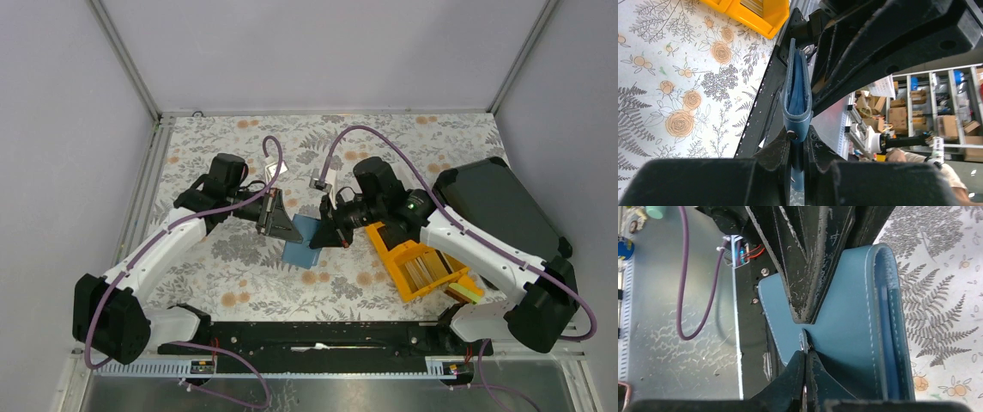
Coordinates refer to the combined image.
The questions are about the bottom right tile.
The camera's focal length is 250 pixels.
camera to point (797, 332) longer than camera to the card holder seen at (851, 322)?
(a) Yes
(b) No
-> a
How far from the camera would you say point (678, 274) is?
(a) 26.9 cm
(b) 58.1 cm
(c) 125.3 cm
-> b
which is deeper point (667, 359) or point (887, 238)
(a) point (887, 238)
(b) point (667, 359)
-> b
